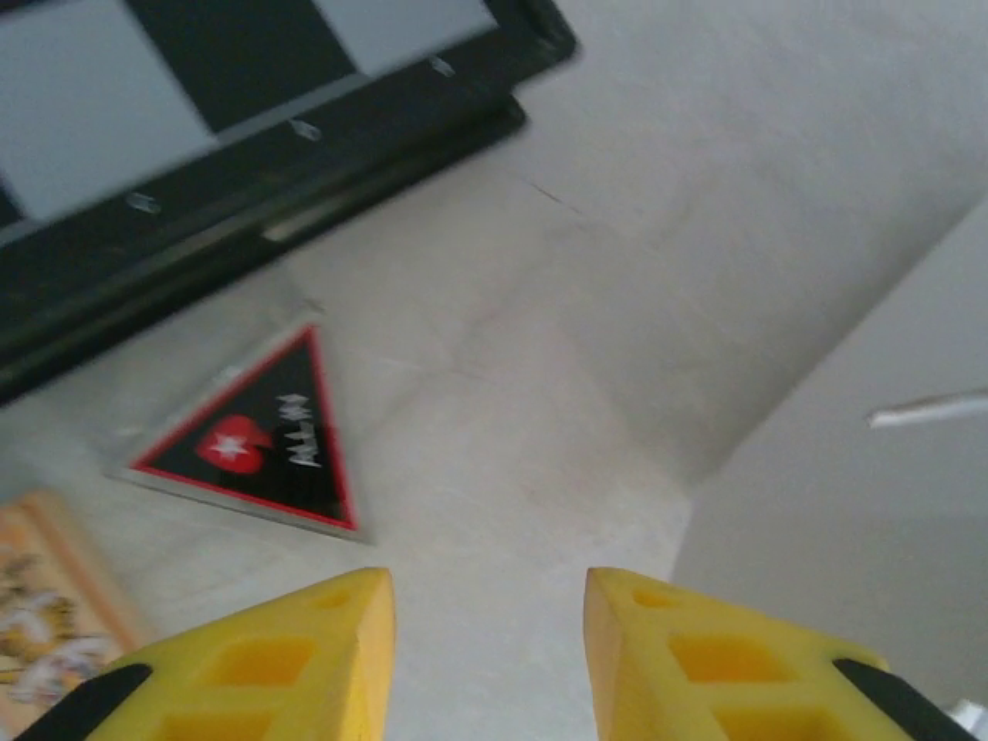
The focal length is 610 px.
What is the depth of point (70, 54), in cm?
12.8
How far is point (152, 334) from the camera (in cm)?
16.2
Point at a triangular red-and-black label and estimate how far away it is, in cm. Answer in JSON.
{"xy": [258, 446], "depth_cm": 16.0}
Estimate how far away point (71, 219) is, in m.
0.123
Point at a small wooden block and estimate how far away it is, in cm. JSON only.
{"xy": [70, 624], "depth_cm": 13.5}
